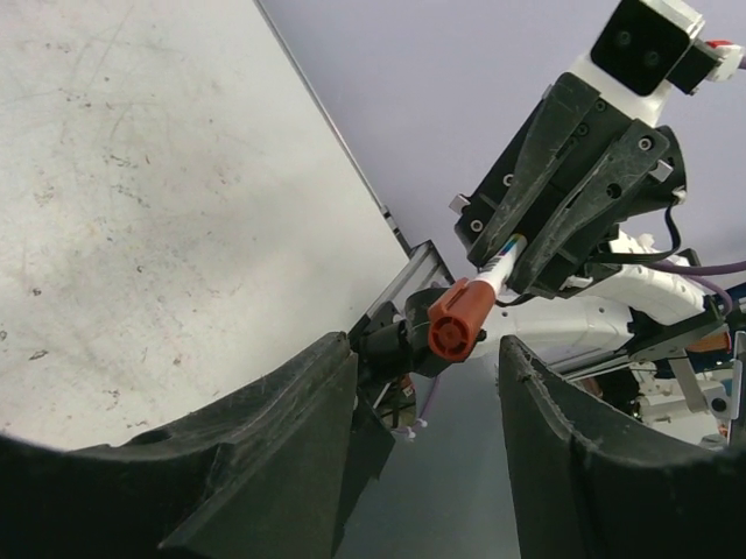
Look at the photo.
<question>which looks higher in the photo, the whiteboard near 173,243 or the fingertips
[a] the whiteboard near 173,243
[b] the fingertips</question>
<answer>a</answer>
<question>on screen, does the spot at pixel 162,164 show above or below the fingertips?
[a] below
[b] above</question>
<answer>b</answer>
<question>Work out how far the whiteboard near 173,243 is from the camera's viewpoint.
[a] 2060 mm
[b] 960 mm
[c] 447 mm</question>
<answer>c</answer>
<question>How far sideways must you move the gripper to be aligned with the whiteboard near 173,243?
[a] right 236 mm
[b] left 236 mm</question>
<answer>b</answer>
